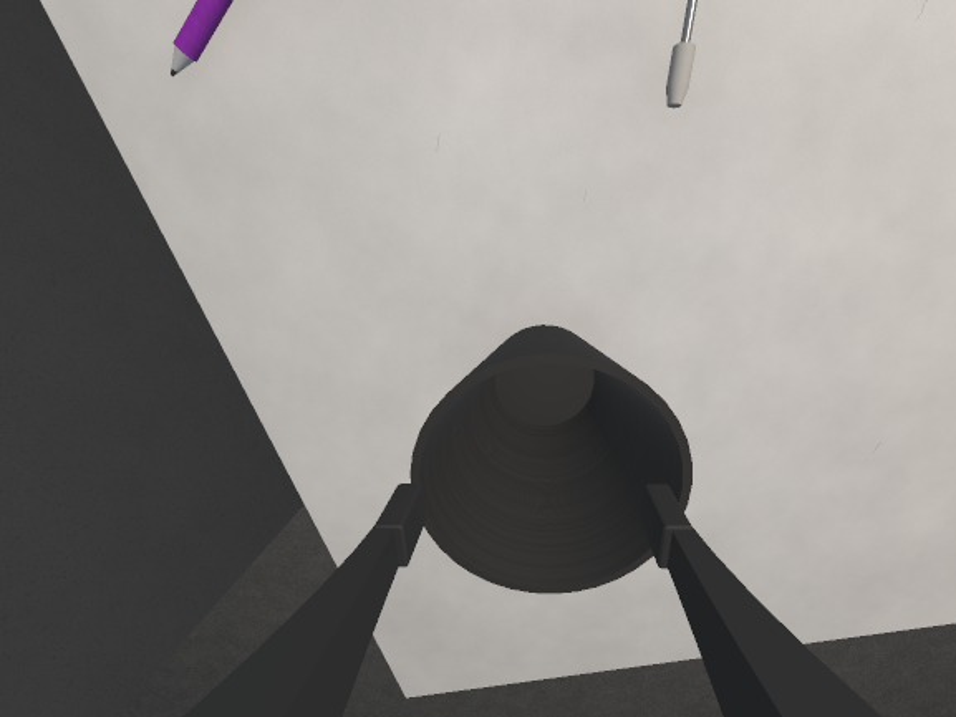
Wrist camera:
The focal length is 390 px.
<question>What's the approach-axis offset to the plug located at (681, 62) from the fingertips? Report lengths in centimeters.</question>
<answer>Roughly 11.8 cm.</answer>
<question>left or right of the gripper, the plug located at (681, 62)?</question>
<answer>Right.</answer>
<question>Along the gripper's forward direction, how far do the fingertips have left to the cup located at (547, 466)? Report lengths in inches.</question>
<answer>Roughly 3.5 in.</answer>
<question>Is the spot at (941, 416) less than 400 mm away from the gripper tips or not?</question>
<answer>Yes.</answer>
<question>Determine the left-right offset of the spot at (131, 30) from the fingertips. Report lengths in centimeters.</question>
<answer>Left: 18.0 cm.</answer>
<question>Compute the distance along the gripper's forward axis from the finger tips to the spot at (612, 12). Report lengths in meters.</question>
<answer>Roughly 0.128 m.</answer>
